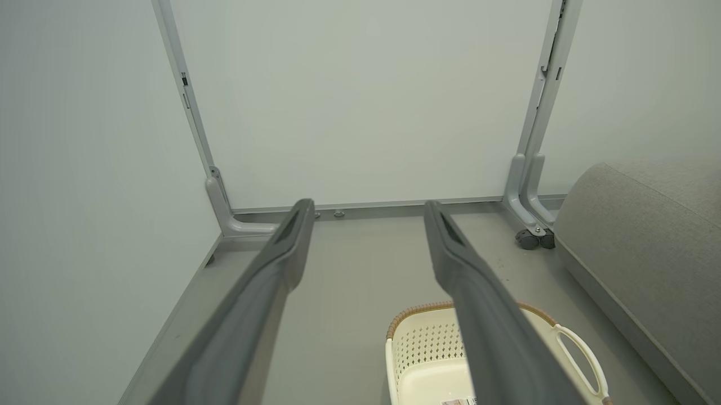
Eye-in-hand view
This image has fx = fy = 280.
excess range of the point at (417, 273) relative to the point at (618, 203): 222 mm
depth at the point at (366, 195): 912 mm
measured depth of the point at (340, 160): 843 mm
the point at (551, 143) camera range: 859 mm
the point at (376, 376) distance from lens: 531 mm
